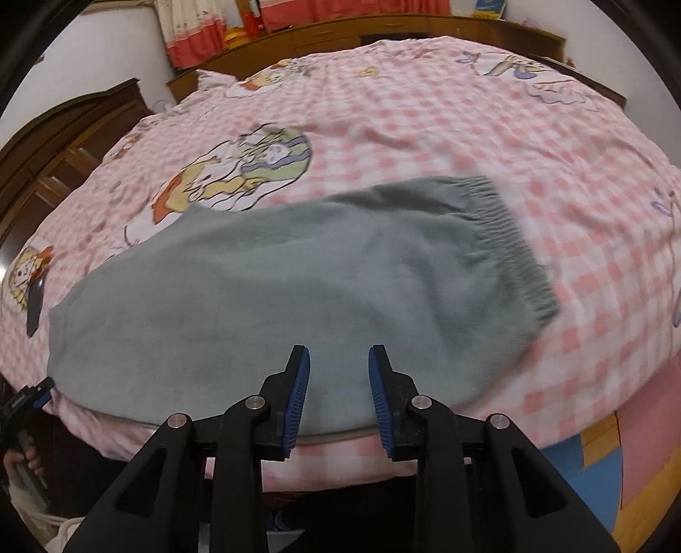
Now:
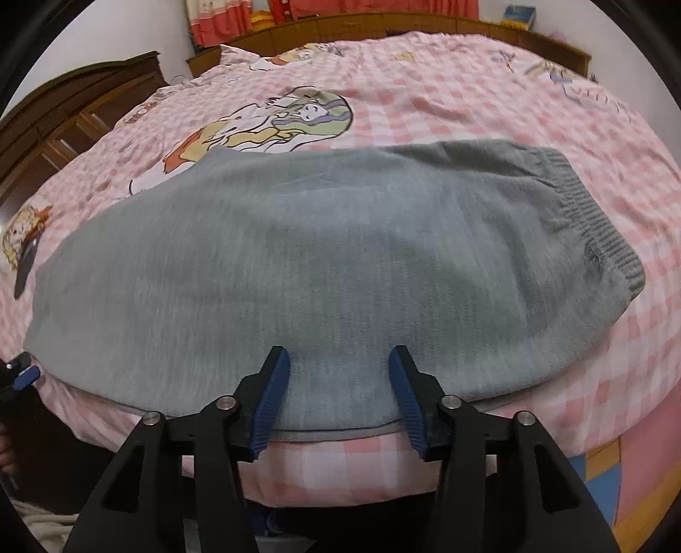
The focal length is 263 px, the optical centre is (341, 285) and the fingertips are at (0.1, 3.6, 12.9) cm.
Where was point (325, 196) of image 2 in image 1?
[278, 250]
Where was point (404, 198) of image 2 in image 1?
[341, 247]
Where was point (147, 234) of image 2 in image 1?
[146, 288]
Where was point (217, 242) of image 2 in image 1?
[200, 294]
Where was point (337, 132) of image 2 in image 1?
[296, 174]
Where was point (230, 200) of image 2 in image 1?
[207, 258]
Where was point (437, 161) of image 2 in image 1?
[373, 204]
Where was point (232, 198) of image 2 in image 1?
[208, 256]
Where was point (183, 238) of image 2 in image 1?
[174, 291]
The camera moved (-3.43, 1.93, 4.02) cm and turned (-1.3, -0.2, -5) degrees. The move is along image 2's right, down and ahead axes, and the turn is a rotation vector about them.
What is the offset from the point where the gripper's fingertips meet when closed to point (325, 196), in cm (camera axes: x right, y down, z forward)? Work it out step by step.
In image 1: (278, 250)
Lens distortion: small
With the camera's turn undone = (278, 250) rotated by (1.3, 0.2, 5) degrees = (282, 239)
Parallax in x = 282 − 325 = -43 px
Pixels from centre = 282 − 341 = -59 px
Depth = (focal length × move right − pixels from centre × move ahead) / parallax = (263 × (-3.43) − (-59) × 4.02) / (-43) = (-902.09 − (-237.18)) / (-43) = -664.91 / (-43) = 15.5 cm
Right of the camera ≈ -0.9 cm
Down from the camera ≈ -5.5 cm
From the fingertips = (right, down, depth) − fingertips = (-0.9, -5.5, 15.5) − (0.1, 3.6, 12.9) = (-1.0, -9.1, 2.6) cm
Would the fingertips close on that exact spot? no
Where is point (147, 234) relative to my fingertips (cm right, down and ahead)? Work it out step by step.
In image 1: (146, 288)
Lens distortion: too large to triangulate
Estimated depth ≈ 15.0 cm
Right of the camera ≈ -14.1 cm
Down from the camera ≈ -3.7 cm
From the fingertips = (right, down, depth) − fingertips = (-14.1, -3.7, 15.0) − (0.1, 3.6, 12.9) = (-14.2, -7.3, 2.1) cm
Would the fingertips close on that exact spot? no
